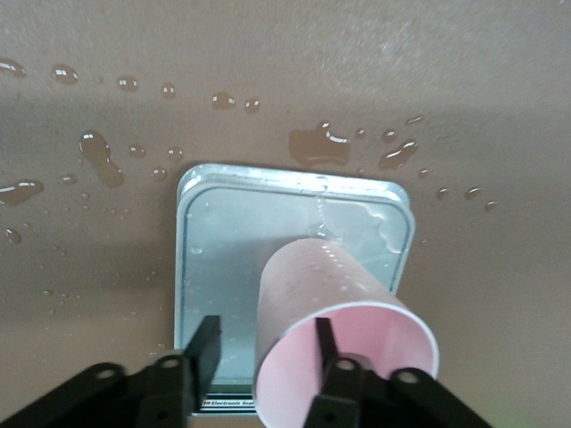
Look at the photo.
Please verify whether the lens is less than 100 mm from the surface at [103, 317]. Return a boolean.
false
What distance is the cup at [313, 284] from the camera at?
147 mm
Work out how far the scale at [223, 232] is from the camera's viewpoint.
196 mm
